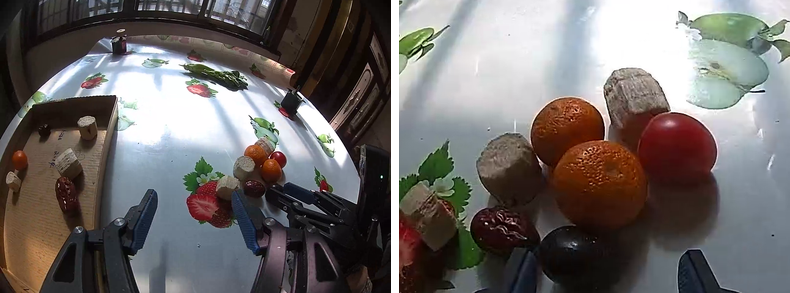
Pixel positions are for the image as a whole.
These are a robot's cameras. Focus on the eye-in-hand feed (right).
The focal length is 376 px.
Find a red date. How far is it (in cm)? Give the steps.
Location: (502, 228)
Endpoints: (497, 254), (512, 210)
Span in pixels = √((512 - 497)² + (254 - 210)²) = 46 px
Actual span ≈ 1.8 cm
Depth = focal length · actual span / span in pixels = 376 · 1.8 / 46 = 14.7 cm
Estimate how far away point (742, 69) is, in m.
0.191
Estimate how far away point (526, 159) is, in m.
0.156
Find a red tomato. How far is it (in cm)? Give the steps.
Location: (678, 147)
Endpoints: (638, 141), (715, 160)
Span in pixels = √((715 - 638)² + (160 - 141)²) = 79 px
Actual span ≈ 3.2 cm
Depth = focal length · actual span / span in pixels = 376 · 3.2 / 79 = 15.2 cm
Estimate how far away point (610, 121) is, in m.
0.184
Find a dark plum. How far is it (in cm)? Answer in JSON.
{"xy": [577, 254], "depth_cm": 12.4}
